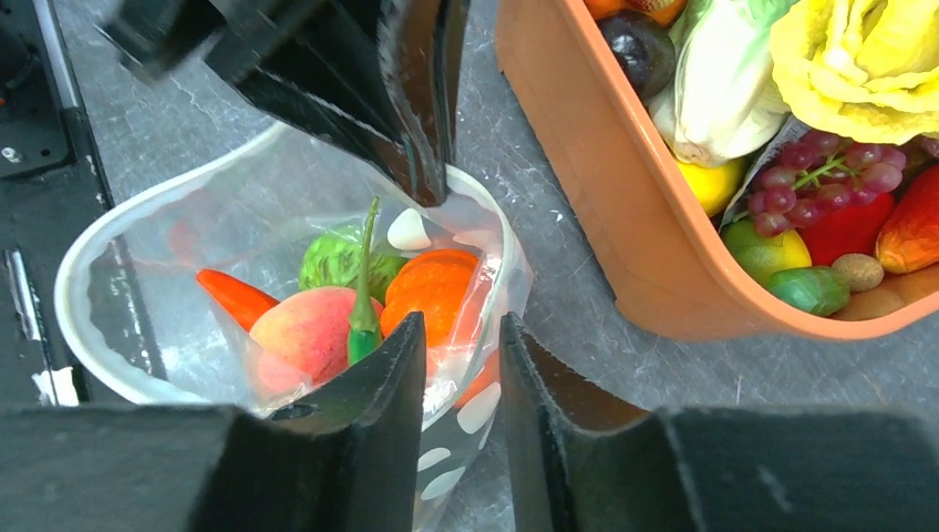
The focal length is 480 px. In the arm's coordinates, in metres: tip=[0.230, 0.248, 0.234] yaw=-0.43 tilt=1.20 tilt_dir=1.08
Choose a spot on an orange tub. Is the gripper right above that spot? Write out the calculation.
Orange tub: pixel (689, 296)
Spot straight below the gripper: (424, 379)
Gap right in the picture ≈ 0.153 m
Gap up in the picture ≈ 0.040 m
Picture right, in the arm's axes = (cos(yaw), sin(yaw)) = (cos(-0.43), sin(-0.43)) = (0.909, -0.417)
Picture up, in the arm's axes = (-sin(yaw), cos(yaw)) = (0.417, 0.909)
Move = gap right × picture right + gap up × picture up = 0.153 × (0.909, -0.417) + 0.040 × (0.417, 0.909) = (0.156, -0.027) m
Target = tip + move = (0.230, 0.248) + (0.156, -0.027) = (0.386, 0.221) m
Distance to move = √(0.156² + (-0.027)²) = 0.158 m
Lined up (within 0.02 m)? 0.158 ≥ 0.02, so no
